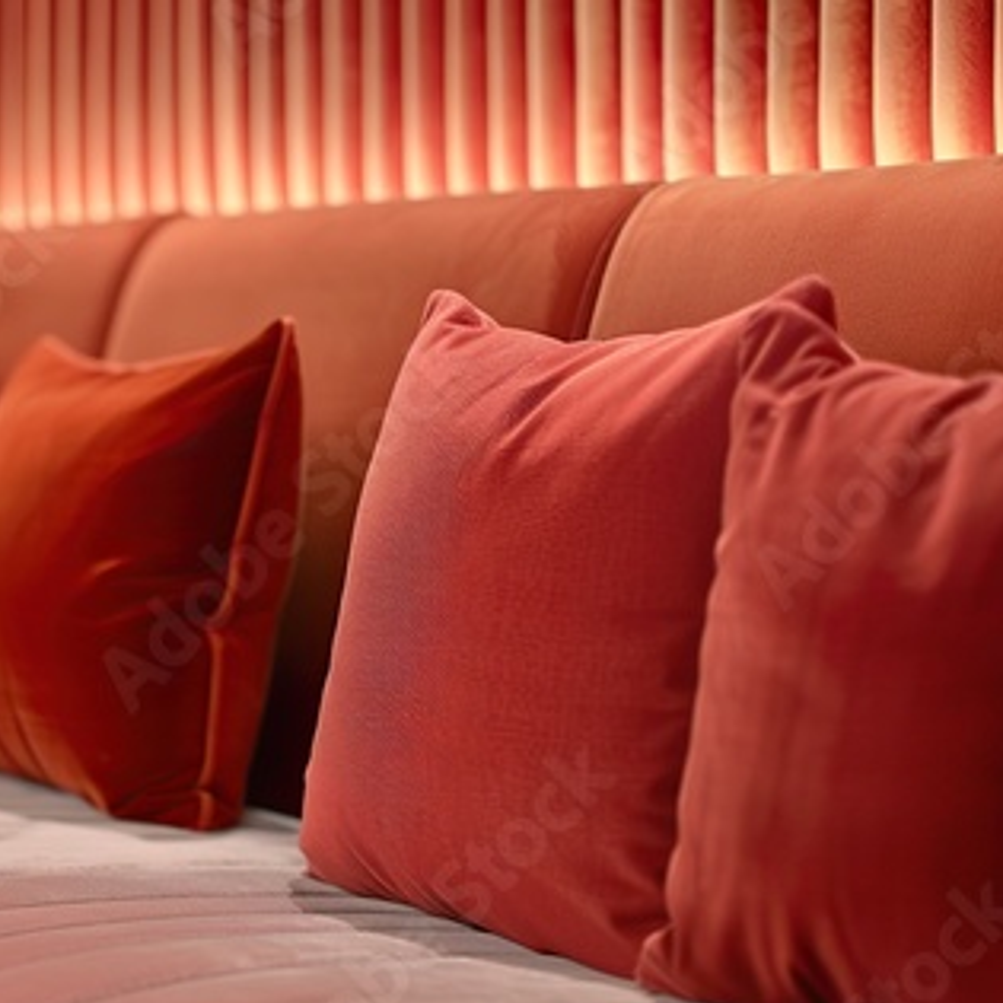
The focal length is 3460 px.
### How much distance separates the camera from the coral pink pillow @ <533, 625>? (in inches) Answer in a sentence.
In this image, the depth of the coral pink pillow @ <533, 625> is roughly 90.4 inches.

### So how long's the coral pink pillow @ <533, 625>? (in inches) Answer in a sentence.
A ruler laid along the coral pink pillow @ <533, 625> would read about 15.5 inches.

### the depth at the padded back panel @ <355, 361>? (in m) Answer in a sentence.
Looking through the camera, the padded back panel @ <355, 361> is about 2.896 meters away.

